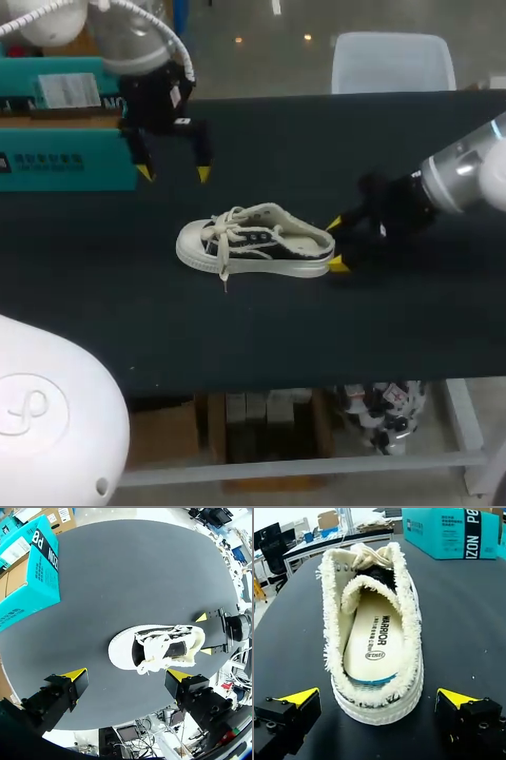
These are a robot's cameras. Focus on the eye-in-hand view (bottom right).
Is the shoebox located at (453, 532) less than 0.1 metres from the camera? No
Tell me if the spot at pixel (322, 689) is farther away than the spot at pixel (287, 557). No
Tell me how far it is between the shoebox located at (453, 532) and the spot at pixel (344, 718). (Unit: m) About 0.448 metres
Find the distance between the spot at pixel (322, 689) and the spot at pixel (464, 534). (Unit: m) About 0.464 metres
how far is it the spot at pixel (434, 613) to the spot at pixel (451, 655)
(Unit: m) About 0.076 metres
